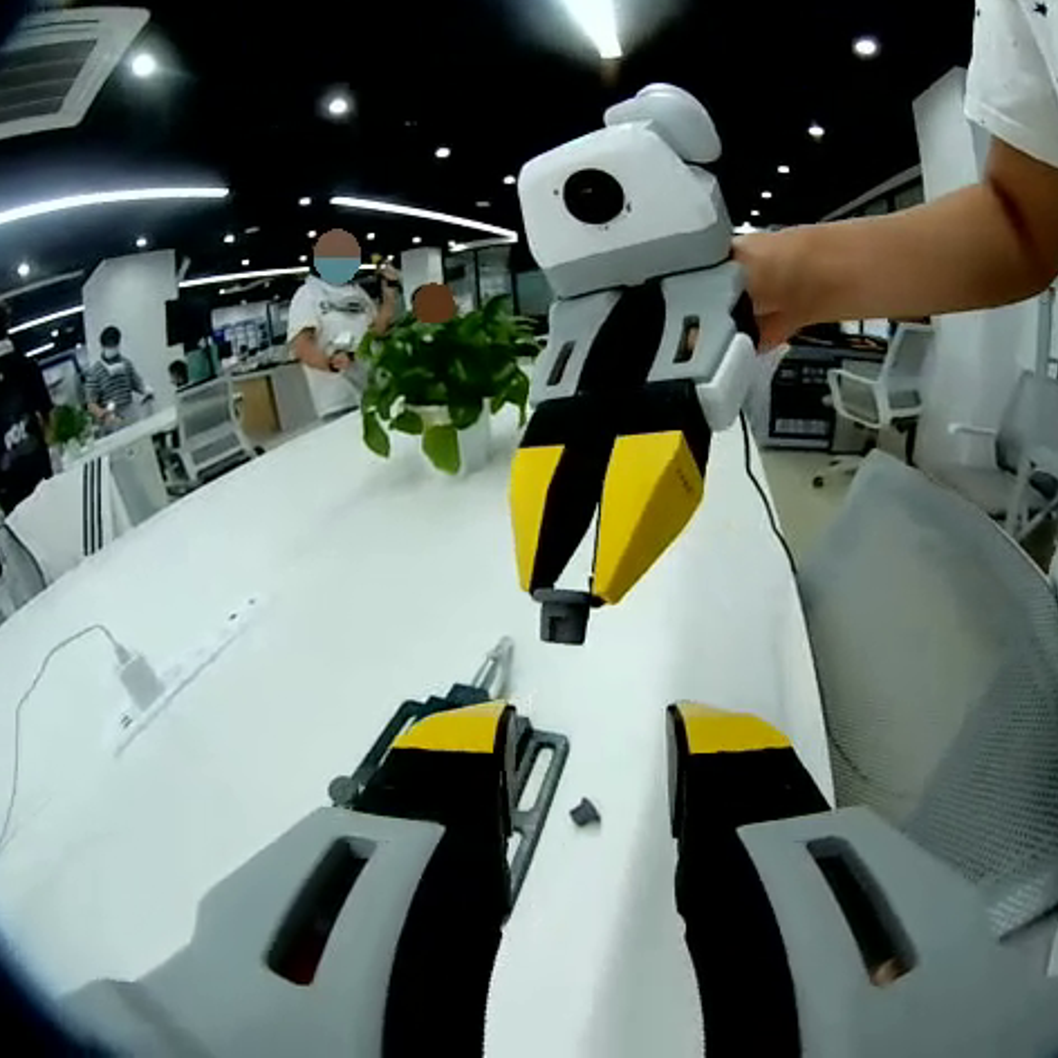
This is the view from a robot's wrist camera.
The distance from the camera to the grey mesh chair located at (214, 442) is 2417mm.
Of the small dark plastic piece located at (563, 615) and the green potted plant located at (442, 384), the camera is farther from the green potted plant.
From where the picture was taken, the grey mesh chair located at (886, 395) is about 1878mm away.
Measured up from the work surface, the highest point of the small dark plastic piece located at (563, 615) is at 211mm.
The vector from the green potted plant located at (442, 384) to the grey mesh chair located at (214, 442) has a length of 2806mm.
